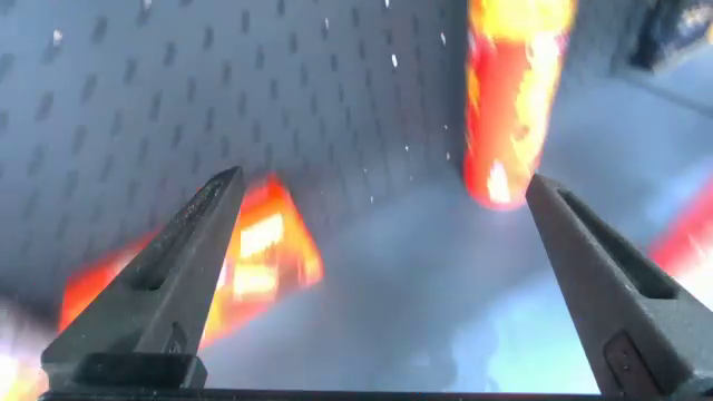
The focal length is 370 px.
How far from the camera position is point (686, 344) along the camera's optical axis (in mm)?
66

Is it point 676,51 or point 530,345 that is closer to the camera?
point 530,345

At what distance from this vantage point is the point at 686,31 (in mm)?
436

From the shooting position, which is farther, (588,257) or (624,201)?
(624,201)

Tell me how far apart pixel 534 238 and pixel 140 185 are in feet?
1.064

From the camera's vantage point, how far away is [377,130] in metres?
0.330

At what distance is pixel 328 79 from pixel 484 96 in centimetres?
12.0

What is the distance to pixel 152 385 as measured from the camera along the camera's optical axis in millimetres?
61

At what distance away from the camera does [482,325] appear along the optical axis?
28.7 centimetres

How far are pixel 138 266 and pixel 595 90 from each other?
0.540 meters

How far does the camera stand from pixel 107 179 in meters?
0.241

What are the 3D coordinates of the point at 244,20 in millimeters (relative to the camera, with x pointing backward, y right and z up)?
(-222, -69, 113)

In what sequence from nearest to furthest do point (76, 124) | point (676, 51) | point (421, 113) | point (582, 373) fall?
point (76, 124) → point (582, 373) → point (421, 113) → point (676, 51)

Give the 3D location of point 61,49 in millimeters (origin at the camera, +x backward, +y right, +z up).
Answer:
(-188, -154, 81)

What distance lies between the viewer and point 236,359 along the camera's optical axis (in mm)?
306

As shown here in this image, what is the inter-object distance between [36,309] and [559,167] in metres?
0.499

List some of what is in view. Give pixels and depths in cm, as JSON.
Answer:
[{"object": "can", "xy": [513, 100], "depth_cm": 27.2}, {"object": "orange box", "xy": [267, 251], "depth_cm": 29.3}]

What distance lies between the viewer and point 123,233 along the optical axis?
27.0cm
